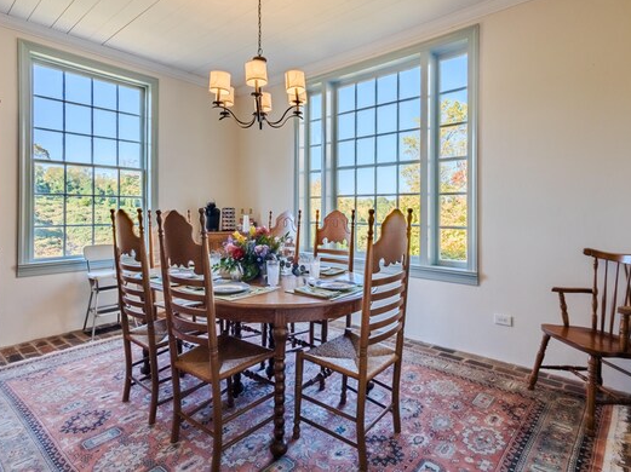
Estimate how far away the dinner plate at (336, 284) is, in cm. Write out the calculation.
Edges: (308, 283), (357, 285)
True size ~ 29.6 cm
Size in pixels = sqrt((357 - 308)**2 + (285 - 283)**2) = 49 px
Focal length ~ 370 px
Distance = focal length * true size / size in pixels = 370 * 29.6 / 49 = 223.5 cm
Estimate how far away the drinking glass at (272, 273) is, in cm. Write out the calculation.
Edges: (272, 259), (272, 287)
True size ~ 16.9 cm
Size in pixels = 287 - 259 = 28 px
Distance = focal length * true size / size in pixels = 370 * 16.9 / 28 = 223.3 cm
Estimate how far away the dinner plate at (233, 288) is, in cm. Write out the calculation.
Edges: (213, 290), (249, 286)
True size ~ 20.9 cm
Size in pixels = sqrt((249 - 213)**2 + (290 - 286)**2) = 36 px
Distance = focal length * true size / size in pixels = 370 * 20.9 / 36 = 214.8 cm
